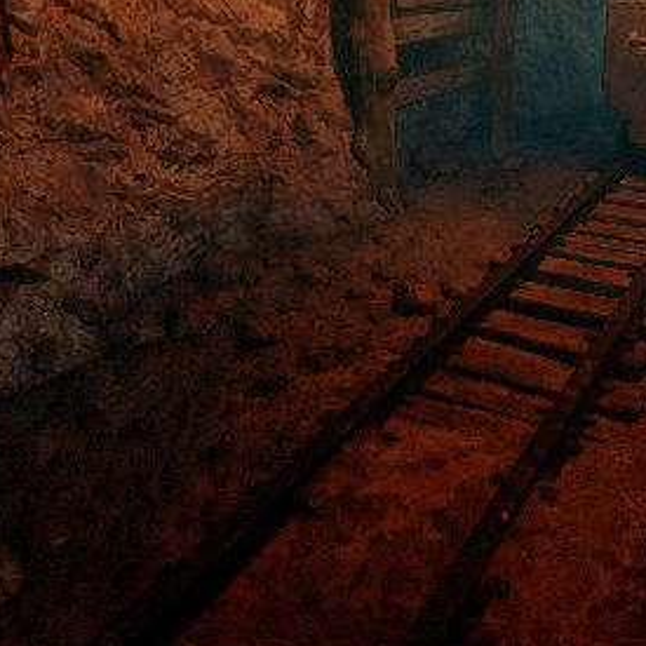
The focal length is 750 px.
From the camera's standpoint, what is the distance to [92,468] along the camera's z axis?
3411 millimetres

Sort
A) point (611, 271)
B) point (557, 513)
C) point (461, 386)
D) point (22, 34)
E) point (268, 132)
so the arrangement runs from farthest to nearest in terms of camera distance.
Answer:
1. point (268, 132)
2. point (611, 271)
3. point (22, 34)
4. point (461, 386)
5. point (557, 513)

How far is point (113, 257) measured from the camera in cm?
449

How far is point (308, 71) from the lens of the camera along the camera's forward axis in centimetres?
533

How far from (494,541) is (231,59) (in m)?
3.79

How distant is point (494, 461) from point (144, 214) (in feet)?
9.73

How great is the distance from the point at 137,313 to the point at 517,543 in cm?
294

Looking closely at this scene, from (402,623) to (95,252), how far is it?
9.29ft

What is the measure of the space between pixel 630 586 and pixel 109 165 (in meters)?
3.62

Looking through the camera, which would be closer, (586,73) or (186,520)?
(186,520)

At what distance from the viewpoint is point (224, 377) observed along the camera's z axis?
3852 millimetres

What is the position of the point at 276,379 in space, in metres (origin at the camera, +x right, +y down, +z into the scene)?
(-0.20, 0.23, 3.70)

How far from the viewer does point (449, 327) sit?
3.61 m

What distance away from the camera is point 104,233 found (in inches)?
175

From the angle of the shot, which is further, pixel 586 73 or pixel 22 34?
pixel 586 73

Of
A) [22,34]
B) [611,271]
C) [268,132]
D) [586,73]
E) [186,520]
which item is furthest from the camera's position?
[586,73]

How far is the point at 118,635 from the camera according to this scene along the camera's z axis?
226 centimetres

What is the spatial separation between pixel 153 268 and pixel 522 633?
3483 millimetres

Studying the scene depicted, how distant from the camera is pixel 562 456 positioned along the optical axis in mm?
2829

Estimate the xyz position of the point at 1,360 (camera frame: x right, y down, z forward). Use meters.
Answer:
(-1.52, 0.13, 3.96)

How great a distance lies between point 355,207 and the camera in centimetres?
570

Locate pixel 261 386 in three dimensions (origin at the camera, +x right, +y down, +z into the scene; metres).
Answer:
(-0.26, 0.26, 3.68)

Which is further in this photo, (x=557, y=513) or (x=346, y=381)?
(x=346, y=381)
